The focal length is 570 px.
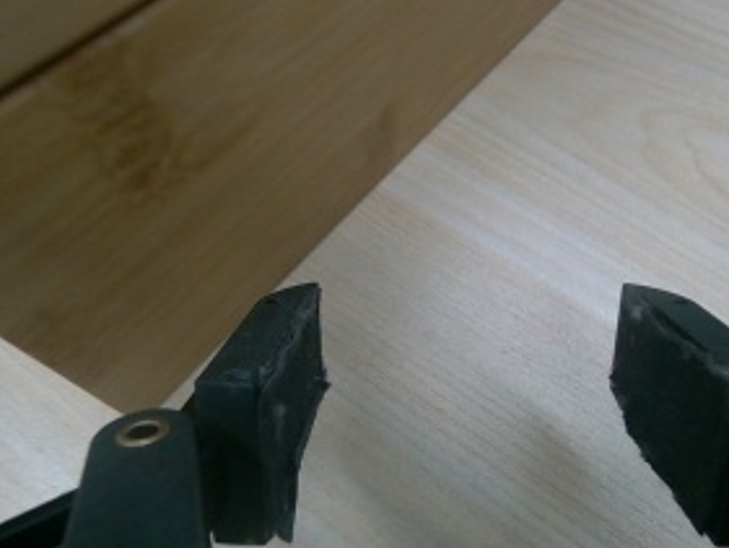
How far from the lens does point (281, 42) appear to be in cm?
9.6

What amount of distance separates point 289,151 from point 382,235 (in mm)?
39

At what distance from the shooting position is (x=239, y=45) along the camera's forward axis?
8.9cm

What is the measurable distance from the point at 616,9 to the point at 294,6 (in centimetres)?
14.0

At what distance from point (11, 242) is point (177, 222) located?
27 millimetres

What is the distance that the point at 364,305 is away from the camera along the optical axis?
0.13 m

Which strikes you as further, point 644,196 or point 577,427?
point 644,196

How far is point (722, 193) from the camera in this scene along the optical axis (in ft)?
0.47

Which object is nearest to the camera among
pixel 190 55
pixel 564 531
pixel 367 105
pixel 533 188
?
pixel 190 55

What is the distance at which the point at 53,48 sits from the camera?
0.07 meters

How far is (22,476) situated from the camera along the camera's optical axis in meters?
0.12

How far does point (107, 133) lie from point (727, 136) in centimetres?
15.9

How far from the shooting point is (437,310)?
0.435ft

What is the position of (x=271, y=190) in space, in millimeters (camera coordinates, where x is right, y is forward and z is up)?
(-18, 116, 17)

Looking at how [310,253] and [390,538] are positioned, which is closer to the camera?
[390,538]

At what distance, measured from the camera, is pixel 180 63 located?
0.272 feet

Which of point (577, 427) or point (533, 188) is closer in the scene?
point (577, 427)

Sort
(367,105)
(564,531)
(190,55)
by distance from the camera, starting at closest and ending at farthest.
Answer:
1. (190,55)
2. (564,531)
3. (367,105)

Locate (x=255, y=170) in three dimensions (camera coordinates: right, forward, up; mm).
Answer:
(-20, 108, 19)

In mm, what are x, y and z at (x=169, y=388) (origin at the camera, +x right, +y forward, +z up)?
(-36, 110, -22)

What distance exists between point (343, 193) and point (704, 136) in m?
0.11

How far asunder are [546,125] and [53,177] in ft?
0.42

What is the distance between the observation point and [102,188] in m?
0.08
